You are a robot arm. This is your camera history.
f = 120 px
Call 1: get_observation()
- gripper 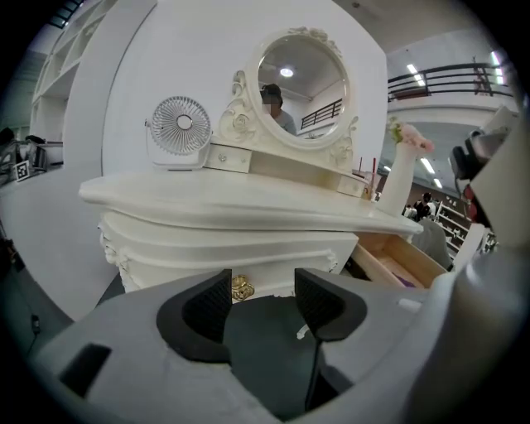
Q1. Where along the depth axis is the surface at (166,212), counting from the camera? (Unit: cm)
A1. 11.4 centimetres

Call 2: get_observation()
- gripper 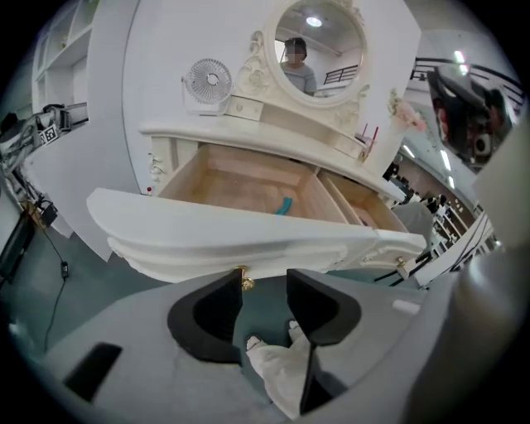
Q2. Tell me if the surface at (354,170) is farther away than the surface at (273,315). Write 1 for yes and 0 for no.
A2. 0

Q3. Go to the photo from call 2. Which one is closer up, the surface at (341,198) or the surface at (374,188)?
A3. the surface at (341,198)

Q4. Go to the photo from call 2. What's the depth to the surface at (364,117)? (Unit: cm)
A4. 51.2 centimetres

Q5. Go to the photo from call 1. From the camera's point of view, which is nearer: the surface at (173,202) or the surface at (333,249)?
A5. the surface at (173,202)

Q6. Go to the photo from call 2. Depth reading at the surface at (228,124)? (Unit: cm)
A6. 28.9 centimetres

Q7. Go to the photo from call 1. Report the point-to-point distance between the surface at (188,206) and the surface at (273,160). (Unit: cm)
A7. 38.4 centimetres

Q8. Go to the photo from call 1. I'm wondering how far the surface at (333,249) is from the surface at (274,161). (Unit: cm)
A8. 36.9 centimetres

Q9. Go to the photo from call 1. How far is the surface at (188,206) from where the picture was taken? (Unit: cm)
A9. 12.2 centimetres

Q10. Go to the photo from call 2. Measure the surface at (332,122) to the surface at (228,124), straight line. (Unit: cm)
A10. 57.7 centimetres

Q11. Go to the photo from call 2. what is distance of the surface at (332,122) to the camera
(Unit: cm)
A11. 54.5 centimetres

